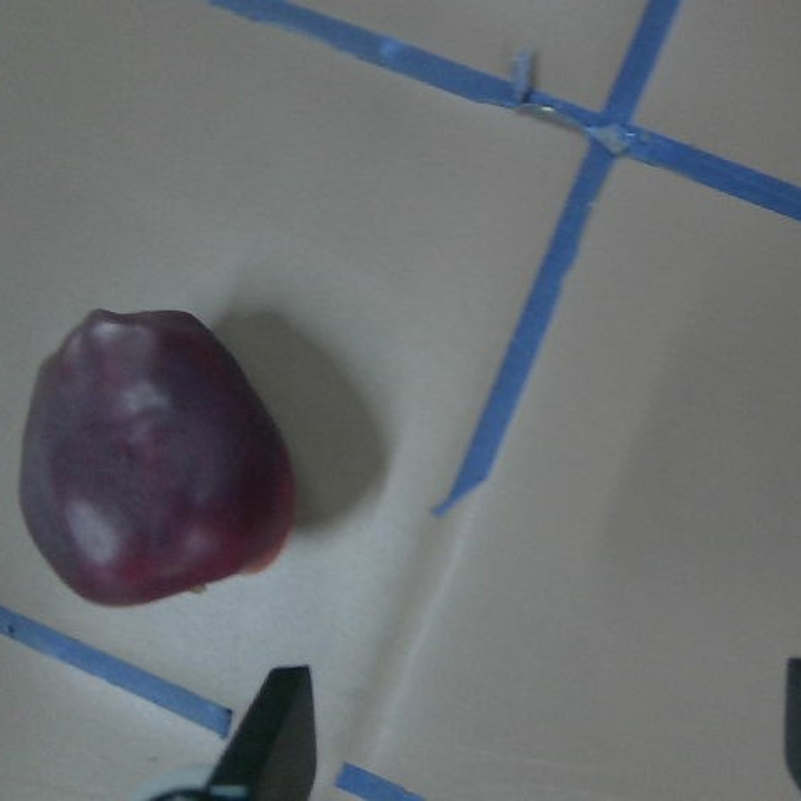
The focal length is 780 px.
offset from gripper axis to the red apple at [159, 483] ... Left: 10.6 centimeters, up: 2.7 centimeters.
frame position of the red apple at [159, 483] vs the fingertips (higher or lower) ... Higher.
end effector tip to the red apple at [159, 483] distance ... 12.7 centimeters.
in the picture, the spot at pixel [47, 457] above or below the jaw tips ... Above.
